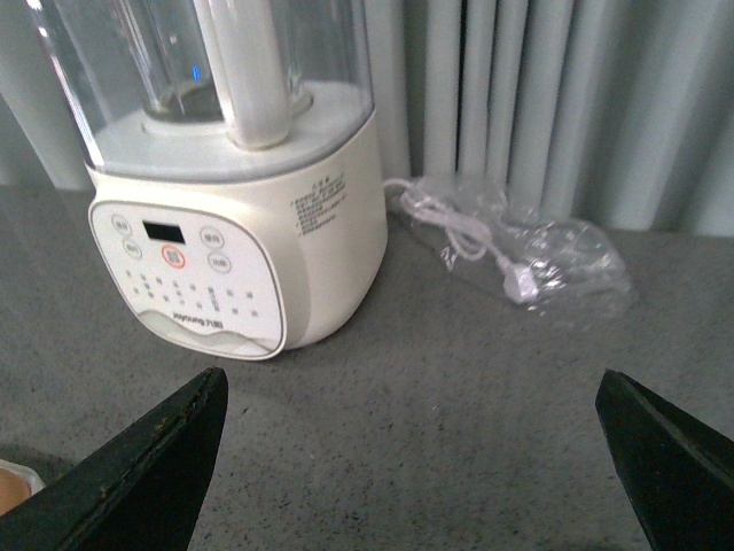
- Robot, is the big cream appliance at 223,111 under 0.5 m from your finger tips?
1. Yes
2. No
- 1. Yes
- How far is the egg from the end of the gripper fingers?
1. 1.17 m
2. 0.14 m
3. 0.57 m
4. 0.28 m
- 4. 0.28 m
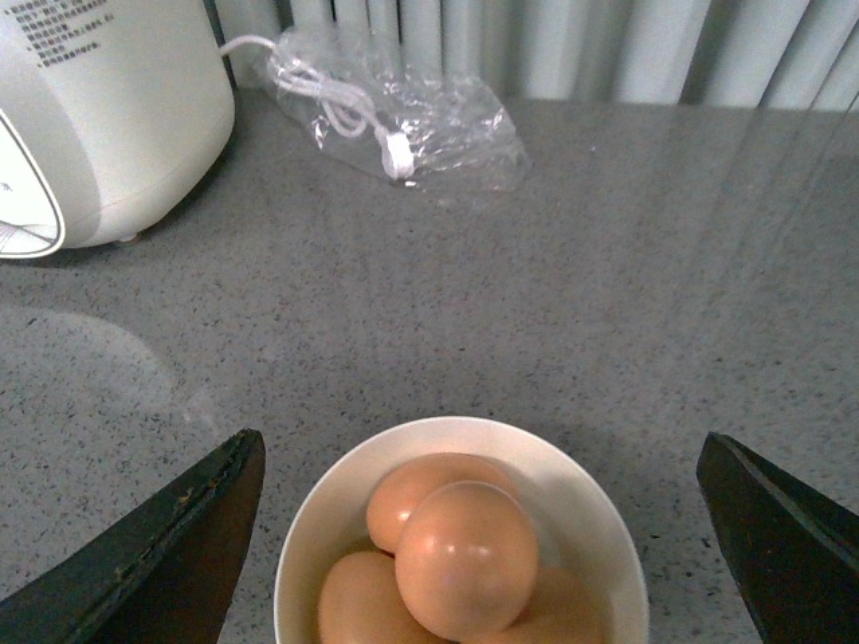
- Robot, is the white bowl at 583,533 under 0.3 m from your finger tips?
1. No
2. Yes
- 2. Yes
- How far is the egg at 466,550 from the end of the gripper fingers?
1. 0.06 m
2. 0.08 m
3. 0.12 m
- 1. 0.06 m
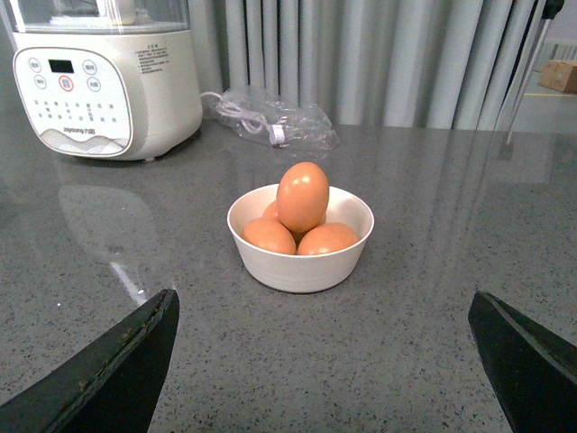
- Robot, is the white bowl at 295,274 under 0.22 m from your finger tips?
1. No
2. Yes
- 2. Yes
- How far is the big cream appliance from the end of the gripper fingers?
1. 0.13 m
2. 0.07 m
3. 0.23 m
4. 0.43 m
- 4. 0.43 m
